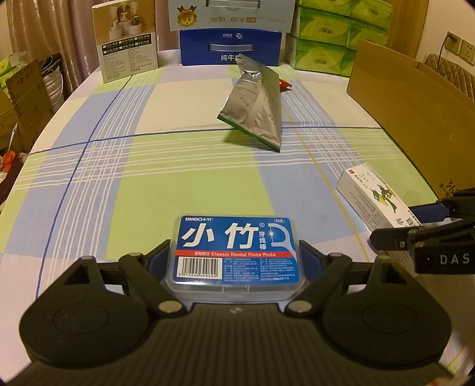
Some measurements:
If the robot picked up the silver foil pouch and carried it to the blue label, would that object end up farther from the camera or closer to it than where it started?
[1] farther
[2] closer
2
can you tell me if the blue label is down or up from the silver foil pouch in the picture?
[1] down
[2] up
1
